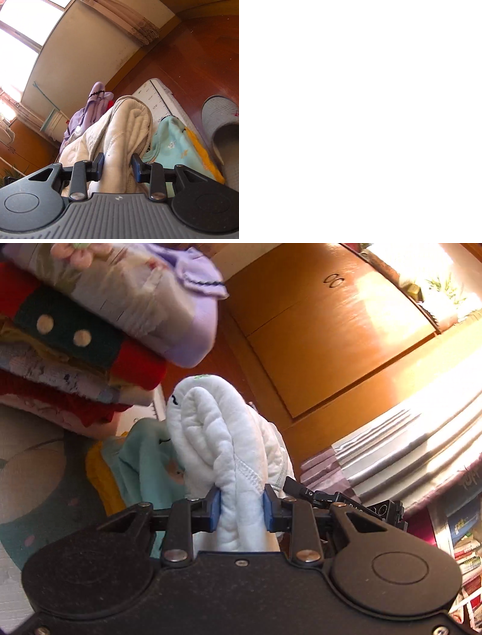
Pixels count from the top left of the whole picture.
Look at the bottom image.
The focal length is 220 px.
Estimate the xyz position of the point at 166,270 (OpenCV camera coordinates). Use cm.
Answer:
(-5.7, -12.4, 12.7)

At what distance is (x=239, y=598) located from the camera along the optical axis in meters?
0.045

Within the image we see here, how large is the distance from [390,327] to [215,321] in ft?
3.175

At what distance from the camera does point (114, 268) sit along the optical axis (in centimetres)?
9.1

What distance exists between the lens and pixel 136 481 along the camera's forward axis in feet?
0.593

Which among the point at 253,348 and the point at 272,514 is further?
the point at 253,348

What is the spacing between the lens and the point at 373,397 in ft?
2.545

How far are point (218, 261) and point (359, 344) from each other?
0.952 meters

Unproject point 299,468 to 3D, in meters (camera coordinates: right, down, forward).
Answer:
(0.229, 0.128, 0.878)

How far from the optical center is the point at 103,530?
0.068 metres

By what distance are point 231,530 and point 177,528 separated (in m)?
0.048

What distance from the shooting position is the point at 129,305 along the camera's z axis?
0.371ft

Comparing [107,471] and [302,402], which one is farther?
[302,402]

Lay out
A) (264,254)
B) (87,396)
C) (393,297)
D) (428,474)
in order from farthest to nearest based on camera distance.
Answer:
(264,254)
(393,297)
(428,474)
(87,396)

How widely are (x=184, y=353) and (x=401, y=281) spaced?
1173mm

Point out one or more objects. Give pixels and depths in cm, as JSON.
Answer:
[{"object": "curtain", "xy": [422, 436], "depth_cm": 44.8}, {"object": "cabinet", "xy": [346, 331], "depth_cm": 84.2}]

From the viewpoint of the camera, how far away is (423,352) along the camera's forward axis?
2.183ft

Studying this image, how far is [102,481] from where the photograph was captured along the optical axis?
197mm
